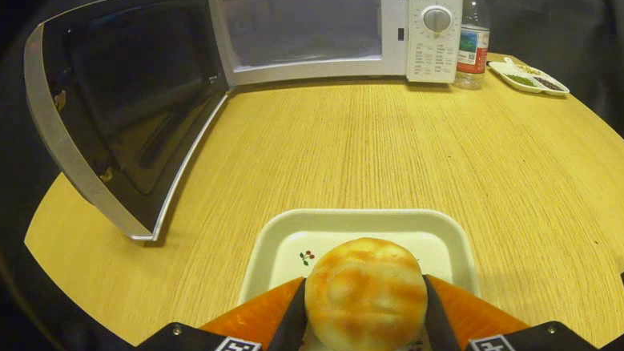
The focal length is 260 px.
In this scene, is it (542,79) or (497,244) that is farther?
(542,79)

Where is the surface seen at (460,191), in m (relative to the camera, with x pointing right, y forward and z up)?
(0.122, 0.192, -0.016)

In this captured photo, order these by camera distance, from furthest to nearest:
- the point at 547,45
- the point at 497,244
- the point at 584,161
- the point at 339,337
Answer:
the point at 547,45, the point at 584,161, the point at 497,244, the point at 339,337

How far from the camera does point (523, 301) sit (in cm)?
10.8

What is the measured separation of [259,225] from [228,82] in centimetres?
33.9

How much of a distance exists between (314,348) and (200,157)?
277 millimetres

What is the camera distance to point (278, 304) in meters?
0.109

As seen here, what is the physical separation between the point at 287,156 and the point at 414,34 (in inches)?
10.07

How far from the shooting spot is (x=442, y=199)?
7.56 inches

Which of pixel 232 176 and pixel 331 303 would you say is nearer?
pixel 331 303

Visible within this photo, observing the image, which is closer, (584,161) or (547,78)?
(584,161)

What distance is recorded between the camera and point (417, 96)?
334 mm

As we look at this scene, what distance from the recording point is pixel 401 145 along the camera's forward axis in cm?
25.3

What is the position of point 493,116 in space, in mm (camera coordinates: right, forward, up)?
(232, 275, 92)

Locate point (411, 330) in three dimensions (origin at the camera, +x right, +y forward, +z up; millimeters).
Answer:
(40, 92, -80)

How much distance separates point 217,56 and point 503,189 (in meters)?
0.459

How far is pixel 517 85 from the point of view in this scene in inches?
12.92

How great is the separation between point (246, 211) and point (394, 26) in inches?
12.79

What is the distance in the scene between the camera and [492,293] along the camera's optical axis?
122 millimetres

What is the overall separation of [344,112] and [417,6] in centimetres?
19.8

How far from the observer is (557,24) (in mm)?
353

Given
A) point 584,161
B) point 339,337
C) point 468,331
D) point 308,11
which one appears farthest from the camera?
point 308,11

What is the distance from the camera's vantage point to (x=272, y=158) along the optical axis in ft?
0.907
